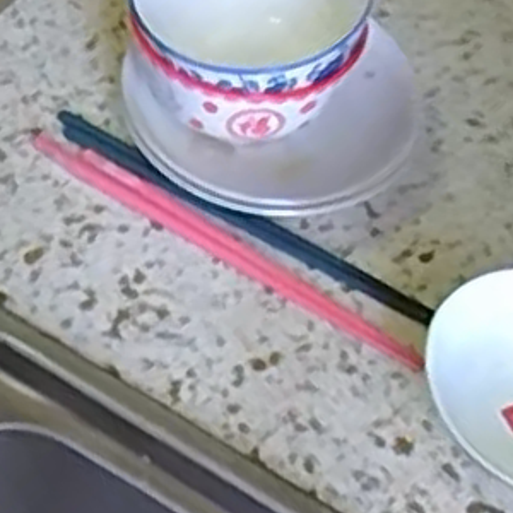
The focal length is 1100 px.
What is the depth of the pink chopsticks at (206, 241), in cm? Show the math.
Endpoints: (31, 134), (423, 358)
Real span ≈ 23.9 cm
Apparent span = sqrt((423 - 31)^2 + (358 - 134)^2) = 451 px
Distance = focal length * real span / apparent span = 1100 * 23.9 / 451 = 58.3 cm
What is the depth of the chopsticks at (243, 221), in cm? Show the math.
Endpoints: (58, 118), (431, 322)
Real span ≈ 23.0 cm
Apparent span = sqrt((431 - 58)^2 + (322 - 118)^2) = 425 px
Distance = focal length * real span / apparent span = 1100 * 23.0 / 425 = 59.5 cm
